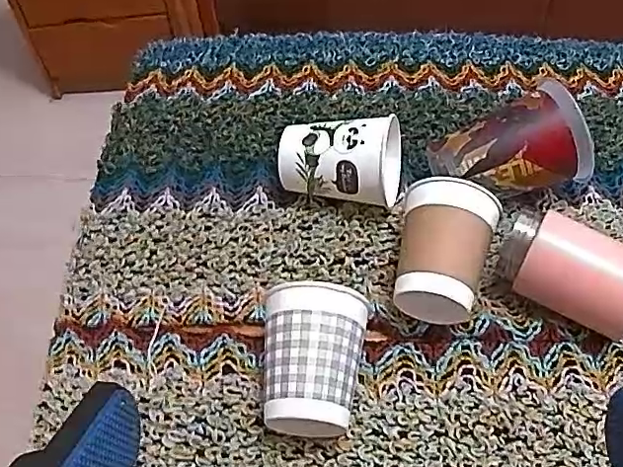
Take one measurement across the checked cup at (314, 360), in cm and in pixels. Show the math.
Real size ≈ 5.8 cm
Edge pixels: (264, 356), (359, 364)
Size in the image = √((359 − 264)² + (364 − 356)²) = 95 px
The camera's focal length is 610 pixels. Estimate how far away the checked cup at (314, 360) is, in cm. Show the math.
Distance = focal length × real size / size in the image = 610 × 5.8 / 95 = 37.2 cm
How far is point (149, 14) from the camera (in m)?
1.289
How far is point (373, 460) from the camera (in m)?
0.372
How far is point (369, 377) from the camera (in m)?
0.406
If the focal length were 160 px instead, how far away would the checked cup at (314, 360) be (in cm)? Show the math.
Distance = focal length × real size / size in the image = 160 × 5.8 / 95 = 9.8 cm
